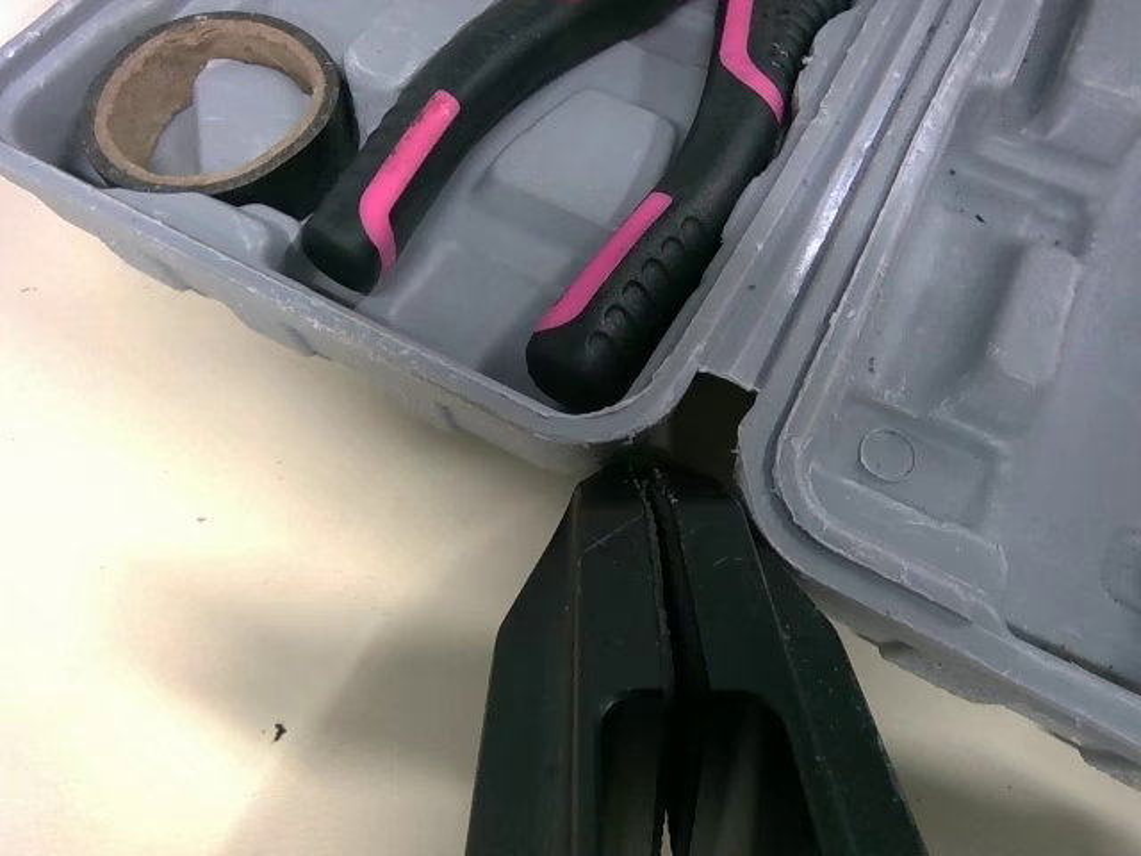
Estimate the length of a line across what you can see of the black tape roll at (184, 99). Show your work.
Real size ≈ 3.9 cm
Edges: (93, 85), (354, 127)
Size in the image = √((354 − 93)² + (127 − 85)²) = 264 px
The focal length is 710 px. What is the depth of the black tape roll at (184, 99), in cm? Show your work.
Distance = focal length × real size / size in the image = 710 × 3.9 / 264 = 10.5 cm
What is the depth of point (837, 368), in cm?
8.4
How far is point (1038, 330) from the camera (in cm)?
10.3
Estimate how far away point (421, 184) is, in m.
0.102
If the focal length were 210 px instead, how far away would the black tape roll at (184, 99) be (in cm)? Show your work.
Distance = focal length × real size / size in the image = 210 × 3.9 / 264 = 3.1 cm
